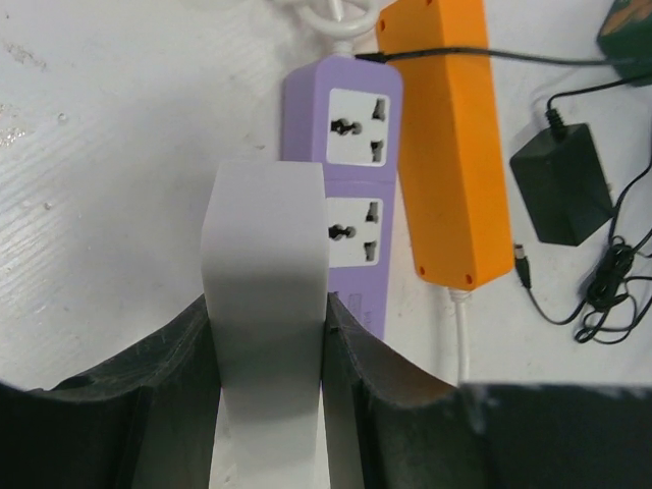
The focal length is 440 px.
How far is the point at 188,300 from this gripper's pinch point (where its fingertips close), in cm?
8.4

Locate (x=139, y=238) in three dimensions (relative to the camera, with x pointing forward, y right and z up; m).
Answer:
(0.200, -0.088, 0.003)

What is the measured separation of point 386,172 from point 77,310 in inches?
6.26

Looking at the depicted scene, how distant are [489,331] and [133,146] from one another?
0.263m

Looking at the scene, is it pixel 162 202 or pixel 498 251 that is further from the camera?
pixel 498 251

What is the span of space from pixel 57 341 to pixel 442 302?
0.226 metres

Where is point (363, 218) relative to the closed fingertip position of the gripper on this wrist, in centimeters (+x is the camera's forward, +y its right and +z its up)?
(6.9, 3.6, 3.1)

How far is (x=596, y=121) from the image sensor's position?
358 mm

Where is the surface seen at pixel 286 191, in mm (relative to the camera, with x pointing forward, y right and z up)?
(110, -10, 13)

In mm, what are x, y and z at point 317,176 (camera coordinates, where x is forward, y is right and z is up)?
(117, -3, 18)

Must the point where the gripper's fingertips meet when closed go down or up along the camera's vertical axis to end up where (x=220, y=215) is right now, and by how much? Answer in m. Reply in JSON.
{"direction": "up", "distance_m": 0.026}

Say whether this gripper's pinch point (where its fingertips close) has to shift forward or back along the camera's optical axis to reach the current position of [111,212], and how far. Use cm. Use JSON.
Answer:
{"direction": "forward", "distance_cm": 4.5}

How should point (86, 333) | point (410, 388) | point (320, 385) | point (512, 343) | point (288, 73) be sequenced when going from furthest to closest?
point (512, 343) → point (288, 73) → point (86, 333) → point (320, 385) → point (410, 388)

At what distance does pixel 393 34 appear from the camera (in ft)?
0.781

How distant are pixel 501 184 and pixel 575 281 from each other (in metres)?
0.170

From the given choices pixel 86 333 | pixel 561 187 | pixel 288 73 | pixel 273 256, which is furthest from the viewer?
pixel 561 187

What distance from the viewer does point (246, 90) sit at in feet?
0.720

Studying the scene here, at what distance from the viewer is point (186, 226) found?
211 mm

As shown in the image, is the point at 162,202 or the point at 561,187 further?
the point at 561,187

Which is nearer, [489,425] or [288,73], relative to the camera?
[489,425]

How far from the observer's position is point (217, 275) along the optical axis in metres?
0.100

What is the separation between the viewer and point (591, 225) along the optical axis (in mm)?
316

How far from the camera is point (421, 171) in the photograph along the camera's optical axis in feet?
0.818

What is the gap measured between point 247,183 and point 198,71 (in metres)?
0.124

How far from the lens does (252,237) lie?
9.7 cm

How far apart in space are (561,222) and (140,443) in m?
0.314

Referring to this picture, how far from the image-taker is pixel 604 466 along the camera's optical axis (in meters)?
0.031
